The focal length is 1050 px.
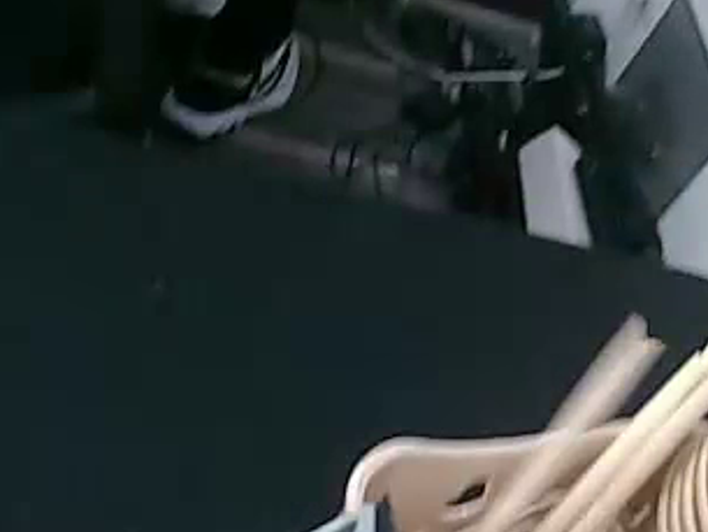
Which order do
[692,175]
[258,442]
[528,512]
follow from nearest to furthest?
[528,512], [258,442], [692,175]

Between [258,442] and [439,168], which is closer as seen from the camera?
[258,442]

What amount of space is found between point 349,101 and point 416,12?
0.678 ft

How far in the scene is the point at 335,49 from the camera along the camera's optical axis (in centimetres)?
139.8

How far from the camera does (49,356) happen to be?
1.259 ft

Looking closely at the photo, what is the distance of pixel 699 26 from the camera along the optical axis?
1150mm

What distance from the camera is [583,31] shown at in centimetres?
135.2

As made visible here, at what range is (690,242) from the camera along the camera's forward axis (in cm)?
110.7

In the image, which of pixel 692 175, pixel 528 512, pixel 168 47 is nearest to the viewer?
pixel 528 512

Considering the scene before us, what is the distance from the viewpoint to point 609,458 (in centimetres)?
23.1

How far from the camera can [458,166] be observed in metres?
1.321

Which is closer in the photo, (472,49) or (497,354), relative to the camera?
(497,354)

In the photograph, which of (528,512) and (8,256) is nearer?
(528,512)

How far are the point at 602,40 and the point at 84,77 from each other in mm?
772

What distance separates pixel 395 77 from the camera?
140.2cm

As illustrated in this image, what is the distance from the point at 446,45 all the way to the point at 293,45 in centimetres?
23.2

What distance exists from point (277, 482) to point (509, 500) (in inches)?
6.44

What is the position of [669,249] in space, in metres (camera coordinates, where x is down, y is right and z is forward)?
(-0.019, 0.347, 1.141)

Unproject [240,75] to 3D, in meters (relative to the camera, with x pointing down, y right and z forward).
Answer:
(-0.208, -0.123, 1.193)

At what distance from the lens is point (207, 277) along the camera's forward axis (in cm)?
42.5

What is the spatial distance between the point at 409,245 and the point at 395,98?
934 millimetres

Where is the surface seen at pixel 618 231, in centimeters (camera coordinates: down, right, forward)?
(-4.0, 29.9, 117.7)

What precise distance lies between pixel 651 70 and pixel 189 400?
970 mm
